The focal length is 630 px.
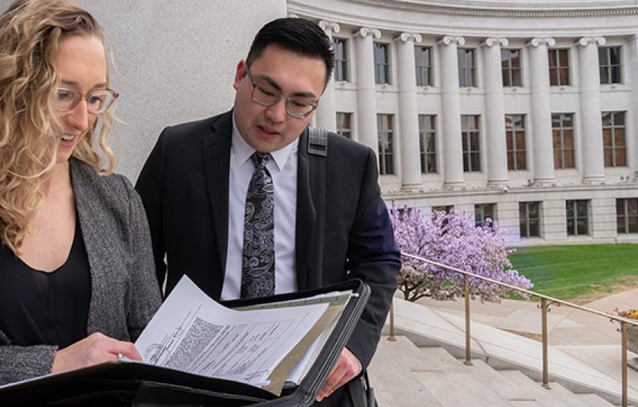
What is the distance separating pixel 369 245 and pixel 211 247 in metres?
0.51

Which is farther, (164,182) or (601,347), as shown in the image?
(601,347)

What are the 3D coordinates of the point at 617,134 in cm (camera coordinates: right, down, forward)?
(1756, -406, 3732)

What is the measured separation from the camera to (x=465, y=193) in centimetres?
3292

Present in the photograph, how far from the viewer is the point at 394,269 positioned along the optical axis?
6.81 ft

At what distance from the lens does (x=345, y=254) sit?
2.09 metres

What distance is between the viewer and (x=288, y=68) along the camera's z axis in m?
1.86

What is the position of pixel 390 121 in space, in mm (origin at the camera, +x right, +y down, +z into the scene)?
(3832, -4397, 34060)

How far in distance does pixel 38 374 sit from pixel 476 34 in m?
36.0

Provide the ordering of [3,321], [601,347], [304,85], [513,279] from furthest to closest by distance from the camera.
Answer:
[513,279], [601,347], [304,85], [3,321]

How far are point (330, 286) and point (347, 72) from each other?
31586 mm

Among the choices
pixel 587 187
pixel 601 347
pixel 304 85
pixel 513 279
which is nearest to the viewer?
pixel 304 85

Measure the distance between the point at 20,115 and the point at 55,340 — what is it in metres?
0.52

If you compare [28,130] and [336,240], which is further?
[336,240]

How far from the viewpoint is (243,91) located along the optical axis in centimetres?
195

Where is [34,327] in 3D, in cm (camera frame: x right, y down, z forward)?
(-63, 27, 139)

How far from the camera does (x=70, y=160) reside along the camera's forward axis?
1637 millimetres

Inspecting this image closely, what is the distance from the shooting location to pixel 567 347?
32.0 ft

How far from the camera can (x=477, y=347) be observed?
26.9 ft

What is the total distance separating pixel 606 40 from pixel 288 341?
133 ft

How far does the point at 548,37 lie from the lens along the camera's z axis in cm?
3587

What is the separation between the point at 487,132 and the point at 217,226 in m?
35.4

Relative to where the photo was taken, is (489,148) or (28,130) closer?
(28,130)
